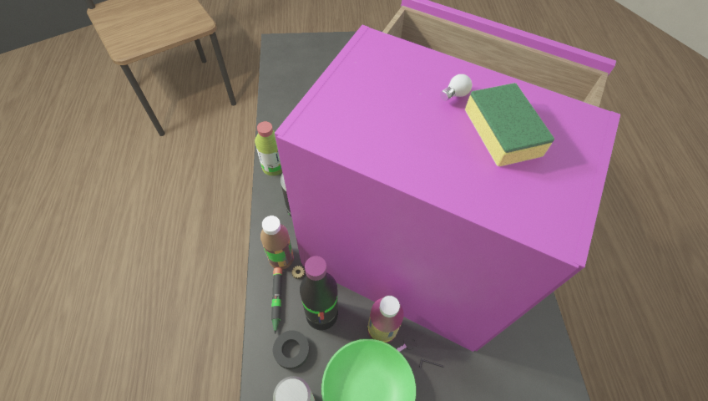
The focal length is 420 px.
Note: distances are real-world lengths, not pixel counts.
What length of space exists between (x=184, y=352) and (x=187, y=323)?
0.348 ft

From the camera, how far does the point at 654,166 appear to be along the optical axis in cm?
201.8

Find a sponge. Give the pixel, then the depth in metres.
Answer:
(508, 124), 0.473 metres

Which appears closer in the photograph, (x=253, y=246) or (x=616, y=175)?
(x=253, y=246)

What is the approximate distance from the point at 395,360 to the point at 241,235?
119.0 centimetres

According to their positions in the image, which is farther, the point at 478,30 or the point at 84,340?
the point at 84,340

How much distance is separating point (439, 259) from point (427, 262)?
28 mm

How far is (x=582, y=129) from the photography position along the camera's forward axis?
0.52 meters

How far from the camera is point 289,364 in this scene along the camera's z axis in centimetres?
71.4

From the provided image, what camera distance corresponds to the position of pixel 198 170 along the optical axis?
76.13 inches

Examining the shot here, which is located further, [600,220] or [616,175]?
[616,175]

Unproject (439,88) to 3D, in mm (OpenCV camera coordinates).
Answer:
(112, -147, 547)

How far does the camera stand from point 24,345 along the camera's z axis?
4.962ft

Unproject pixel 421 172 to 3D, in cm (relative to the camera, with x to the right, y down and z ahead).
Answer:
(7.6, -3.2, 47.5)

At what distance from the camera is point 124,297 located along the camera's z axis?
5.293 ft

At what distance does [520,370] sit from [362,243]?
38.8 centimetres

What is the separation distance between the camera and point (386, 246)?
23.03 inches

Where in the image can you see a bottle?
(385, 319)

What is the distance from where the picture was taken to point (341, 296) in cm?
80.0
